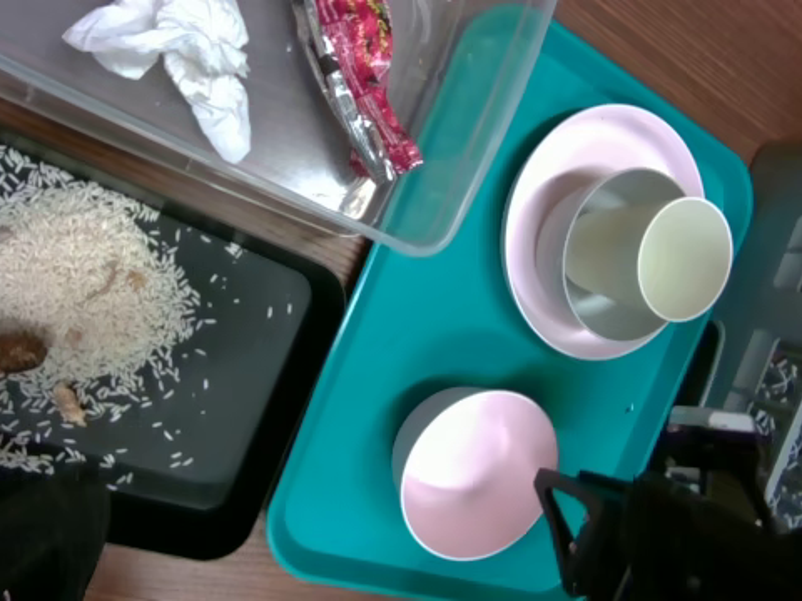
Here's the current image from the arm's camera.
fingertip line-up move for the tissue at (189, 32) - Left 0.081 m; up 0.074 m.
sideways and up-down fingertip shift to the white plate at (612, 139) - Right 0.180 m; up 0.005 m.
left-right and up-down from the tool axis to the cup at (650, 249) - Right 0.167 m; down 0.040 m.
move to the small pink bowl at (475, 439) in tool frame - Right 0.080 m; down 0.196 m; forward 0.245 m.
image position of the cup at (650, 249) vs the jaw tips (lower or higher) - Higher.
